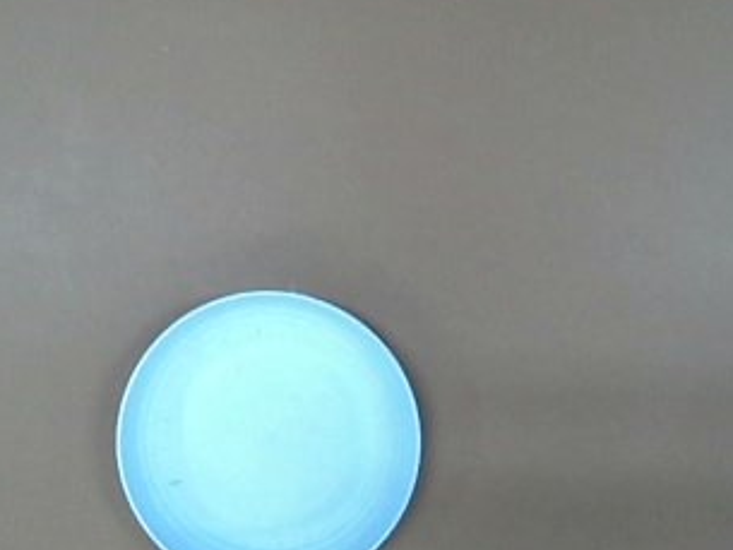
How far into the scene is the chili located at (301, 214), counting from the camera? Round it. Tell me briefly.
I can't tell, because I don't see any chili.
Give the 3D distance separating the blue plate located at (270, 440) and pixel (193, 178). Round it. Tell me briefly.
It comes to 18 cm.
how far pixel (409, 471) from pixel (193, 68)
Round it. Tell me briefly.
My estimate is 31 cm.
